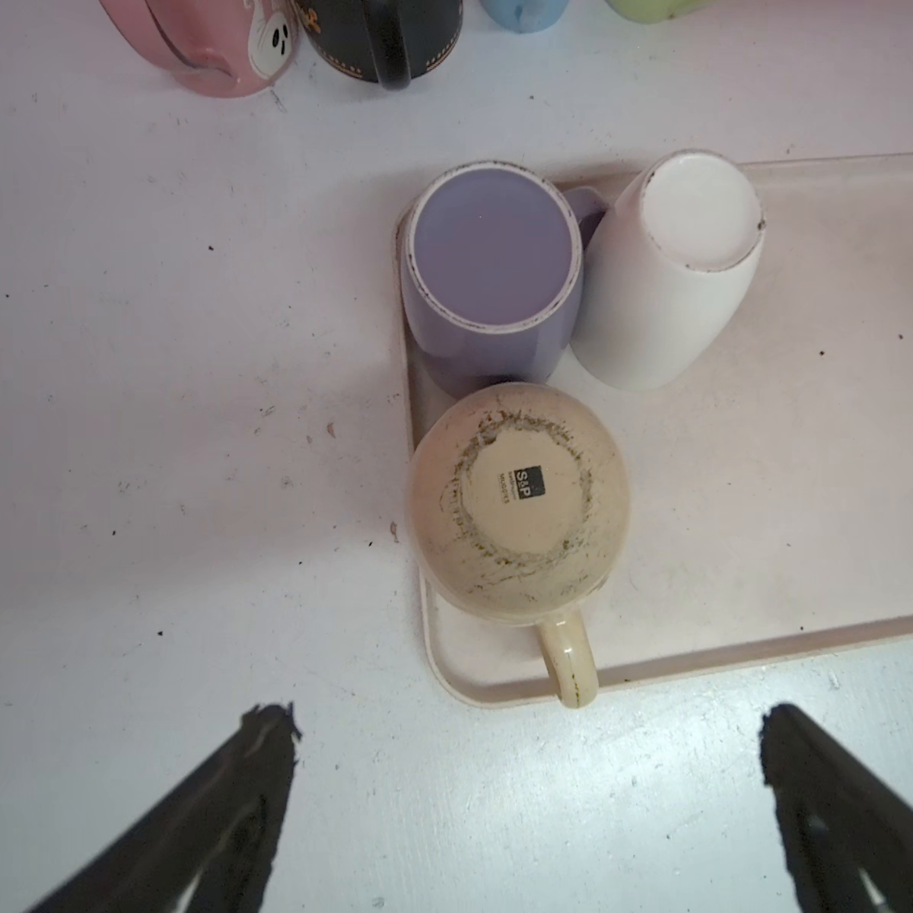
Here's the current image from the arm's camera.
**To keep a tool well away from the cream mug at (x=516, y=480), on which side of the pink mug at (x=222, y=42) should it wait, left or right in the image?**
left

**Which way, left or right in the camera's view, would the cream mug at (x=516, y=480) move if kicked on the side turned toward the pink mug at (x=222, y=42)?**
right

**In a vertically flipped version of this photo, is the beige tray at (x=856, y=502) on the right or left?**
right

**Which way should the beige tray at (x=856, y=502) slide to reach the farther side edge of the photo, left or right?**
left

